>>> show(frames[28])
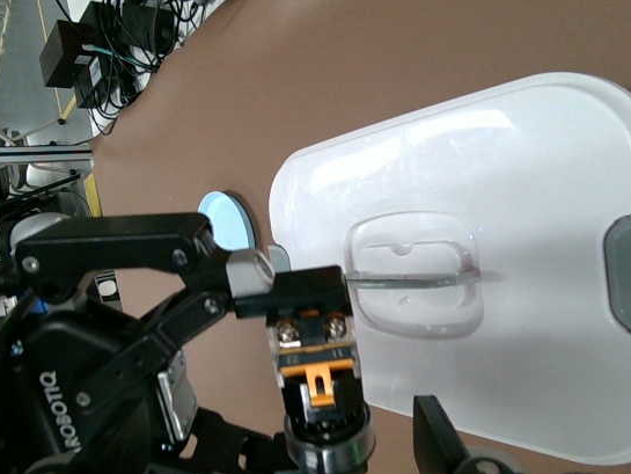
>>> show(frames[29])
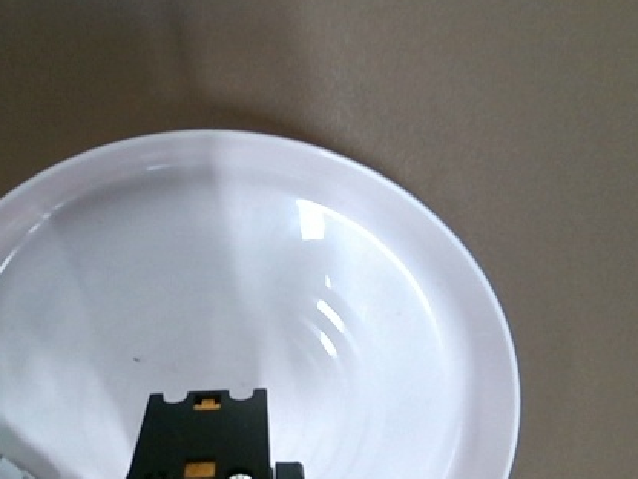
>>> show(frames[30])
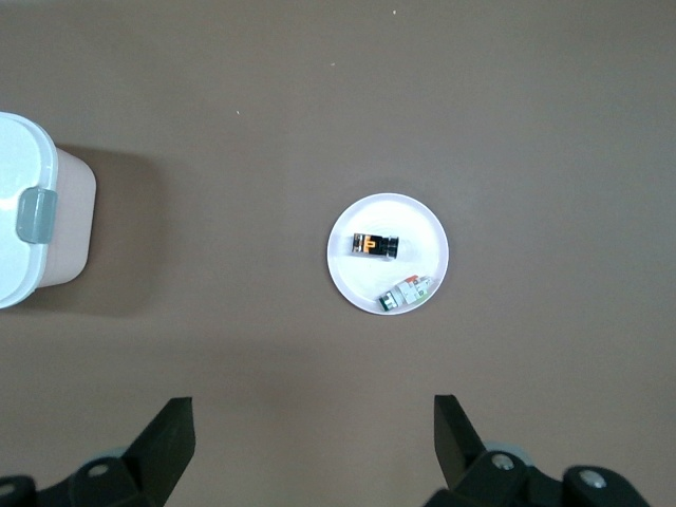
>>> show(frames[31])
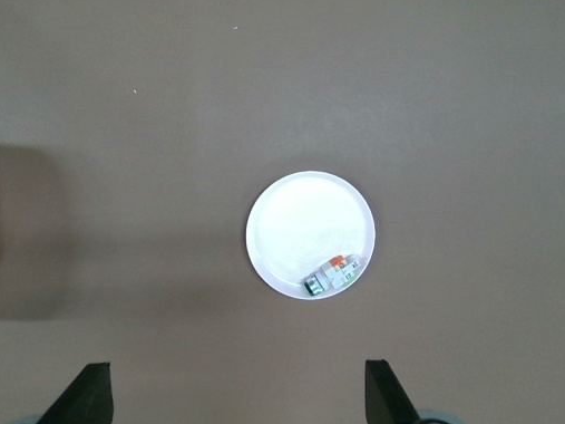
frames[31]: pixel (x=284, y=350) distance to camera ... 64.9 cm
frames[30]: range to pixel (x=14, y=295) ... 48.7 cm
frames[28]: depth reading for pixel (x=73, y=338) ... 16.9 cm
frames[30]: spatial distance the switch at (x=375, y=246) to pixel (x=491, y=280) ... 19.5 cm
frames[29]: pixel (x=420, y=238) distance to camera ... 17.3 cm
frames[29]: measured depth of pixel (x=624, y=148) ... 18.9 cm
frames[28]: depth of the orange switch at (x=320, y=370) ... 15.2 cm
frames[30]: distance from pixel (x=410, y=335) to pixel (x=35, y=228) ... 52.0 cm
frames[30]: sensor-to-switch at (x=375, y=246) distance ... 60.4 cm
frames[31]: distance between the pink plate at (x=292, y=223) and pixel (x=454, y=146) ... 25.9 cm
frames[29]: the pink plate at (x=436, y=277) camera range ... 17.9 cm
